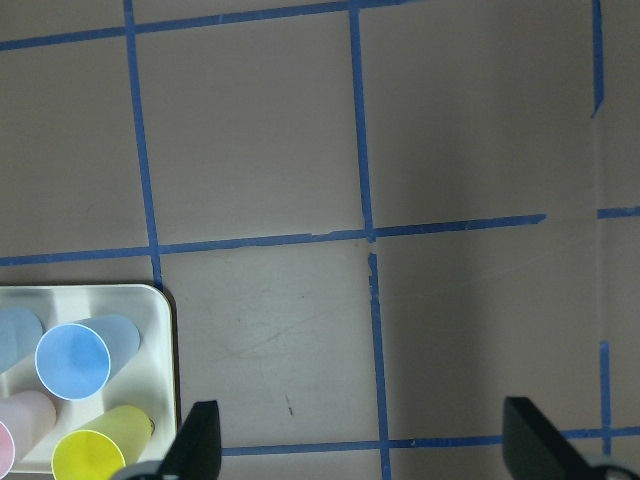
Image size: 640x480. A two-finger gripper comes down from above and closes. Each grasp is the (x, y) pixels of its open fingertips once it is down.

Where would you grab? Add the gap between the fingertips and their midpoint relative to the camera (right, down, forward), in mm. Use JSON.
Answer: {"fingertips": [[69, 313], [114, 386]], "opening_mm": 90, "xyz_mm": [-241, 113, 483]}

